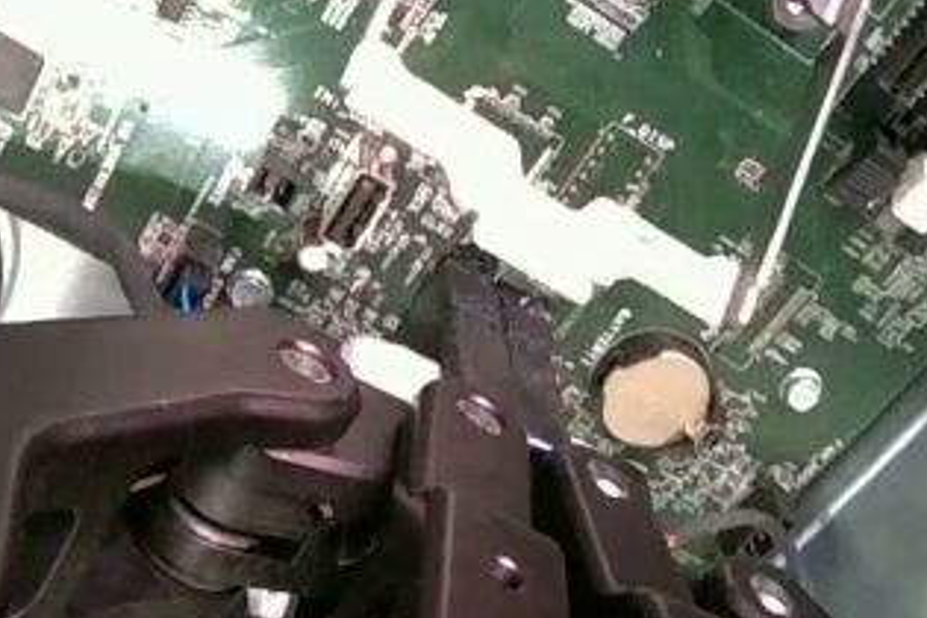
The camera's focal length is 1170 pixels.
width of the round coin battery (cm) ... 2
